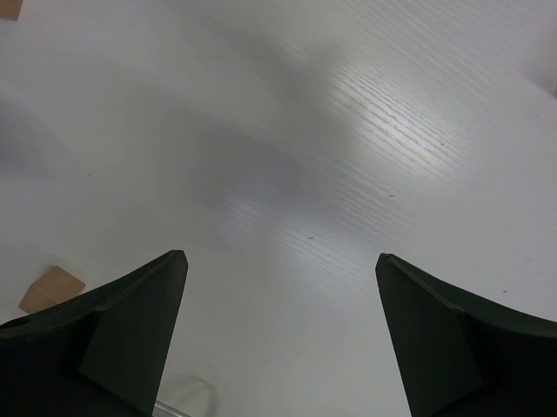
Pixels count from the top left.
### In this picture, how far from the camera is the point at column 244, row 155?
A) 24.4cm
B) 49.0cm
A

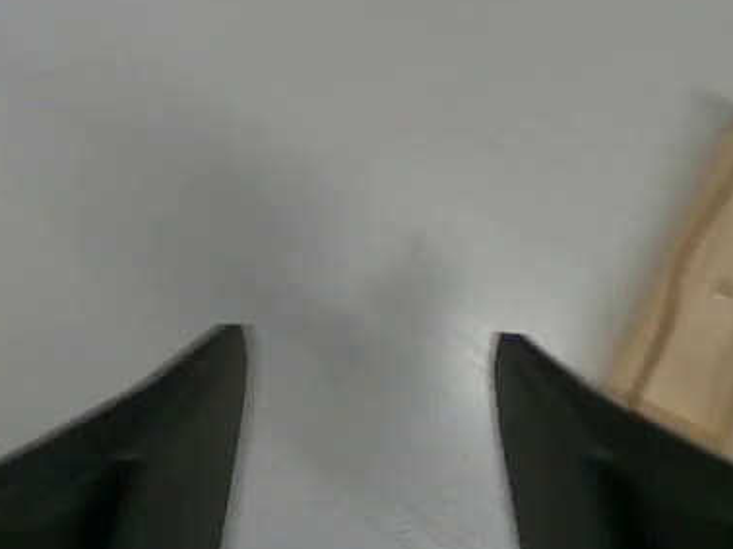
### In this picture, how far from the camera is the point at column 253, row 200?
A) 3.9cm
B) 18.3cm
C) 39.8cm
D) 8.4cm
C

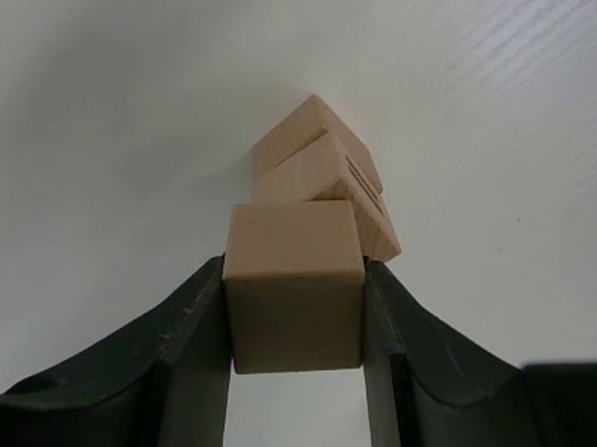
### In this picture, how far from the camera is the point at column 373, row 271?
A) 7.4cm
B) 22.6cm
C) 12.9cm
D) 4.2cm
C

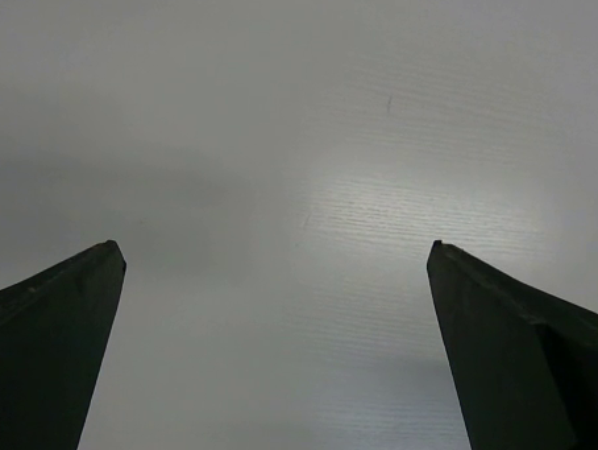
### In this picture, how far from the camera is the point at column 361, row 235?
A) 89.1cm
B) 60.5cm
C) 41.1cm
C

